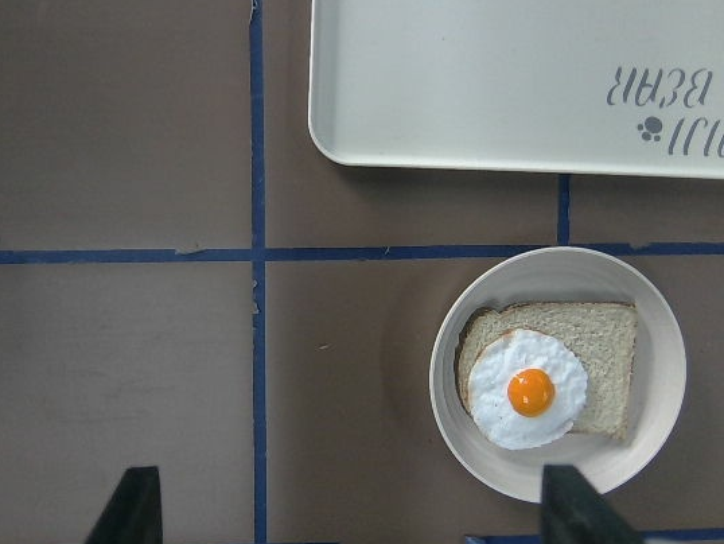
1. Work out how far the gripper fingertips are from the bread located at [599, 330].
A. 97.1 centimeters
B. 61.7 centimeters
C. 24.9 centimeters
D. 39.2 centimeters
D
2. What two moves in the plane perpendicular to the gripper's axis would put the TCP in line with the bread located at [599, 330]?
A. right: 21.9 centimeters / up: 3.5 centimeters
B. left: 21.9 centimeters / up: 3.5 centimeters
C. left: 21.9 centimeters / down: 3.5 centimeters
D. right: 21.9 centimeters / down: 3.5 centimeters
D
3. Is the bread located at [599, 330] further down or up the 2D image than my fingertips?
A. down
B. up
B
